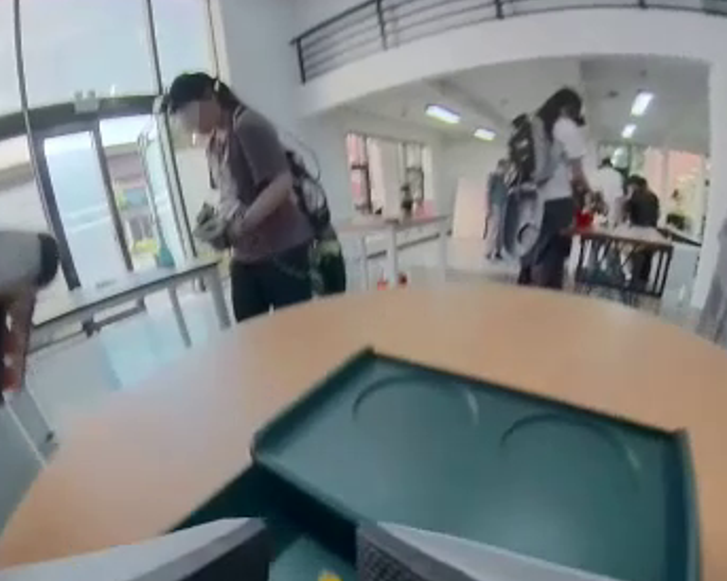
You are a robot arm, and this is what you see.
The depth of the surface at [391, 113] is 509 centimetres.
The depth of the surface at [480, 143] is 590 centimetres.
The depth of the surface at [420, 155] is 618 centimetres.
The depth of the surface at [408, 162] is 615 centimetres.
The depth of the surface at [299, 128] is 465 centimetres.
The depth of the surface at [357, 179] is 589 centimetres.
